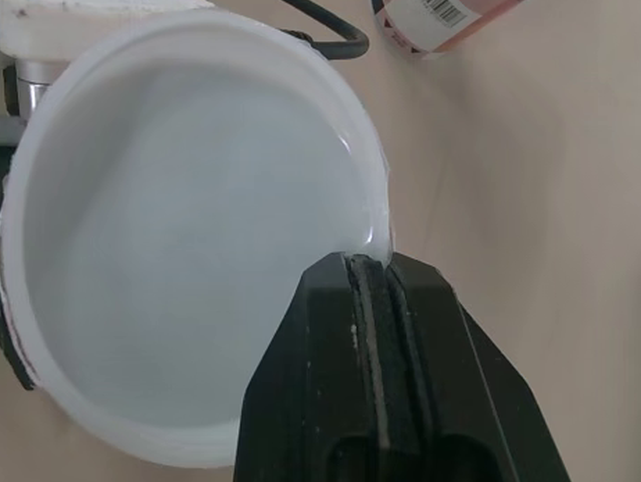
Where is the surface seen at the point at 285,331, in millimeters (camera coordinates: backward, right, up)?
(-74, -5, -12)

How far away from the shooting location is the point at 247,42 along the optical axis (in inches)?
3.75

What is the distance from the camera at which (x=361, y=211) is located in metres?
0.105

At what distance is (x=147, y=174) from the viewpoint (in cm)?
10.3

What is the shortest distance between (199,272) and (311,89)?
0.135 ft

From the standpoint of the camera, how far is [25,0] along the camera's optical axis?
0.122m

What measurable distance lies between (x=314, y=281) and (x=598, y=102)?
45.7 cm

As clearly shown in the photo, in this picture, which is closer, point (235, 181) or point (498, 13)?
point (235, 181)

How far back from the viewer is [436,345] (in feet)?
0.219

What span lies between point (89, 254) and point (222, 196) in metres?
0.027

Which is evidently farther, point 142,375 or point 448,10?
point 448,10

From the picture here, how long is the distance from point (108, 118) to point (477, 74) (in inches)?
13.11

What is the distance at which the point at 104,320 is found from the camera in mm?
99

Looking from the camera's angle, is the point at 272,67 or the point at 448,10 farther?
the point at 448,10

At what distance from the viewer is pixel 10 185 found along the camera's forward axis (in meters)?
0.086

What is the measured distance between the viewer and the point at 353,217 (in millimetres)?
105

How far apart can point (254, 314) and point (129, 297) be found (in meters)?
0.023

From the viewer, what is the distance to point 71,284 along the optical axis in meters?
0.097

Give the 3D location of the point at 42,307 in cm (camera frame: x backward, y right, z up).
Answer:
(-9.1, -4.6, -1.1)

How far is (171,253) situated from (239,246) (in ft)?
0.043

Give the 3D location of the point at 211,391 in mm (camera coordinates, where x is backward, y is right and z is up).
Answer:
(-102, -20, -27)
